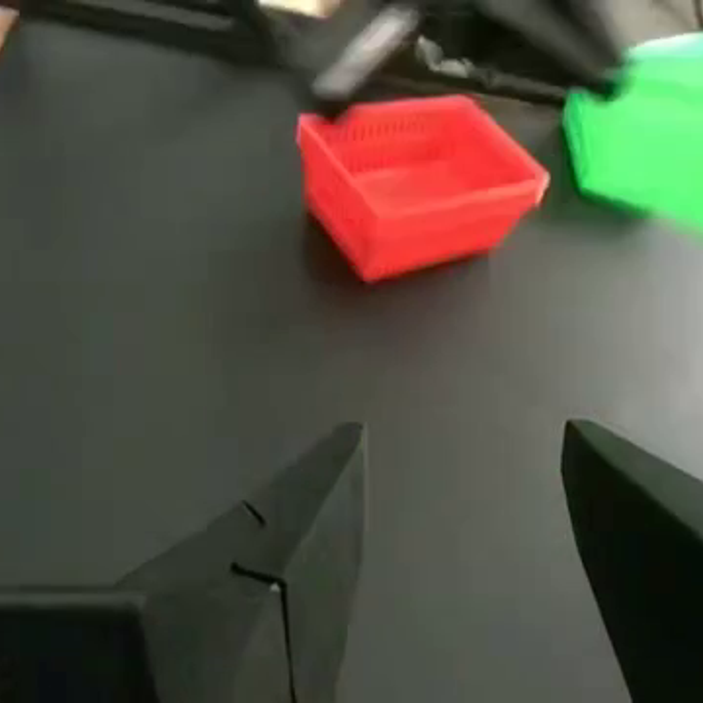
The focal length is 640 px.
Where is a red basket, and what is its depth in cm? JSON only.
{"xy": [422, 182], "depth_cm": 51.8}
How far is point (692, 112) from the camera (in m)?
0.212
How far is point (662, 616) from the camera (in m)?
0.076
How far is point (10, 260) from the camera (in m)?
0.371
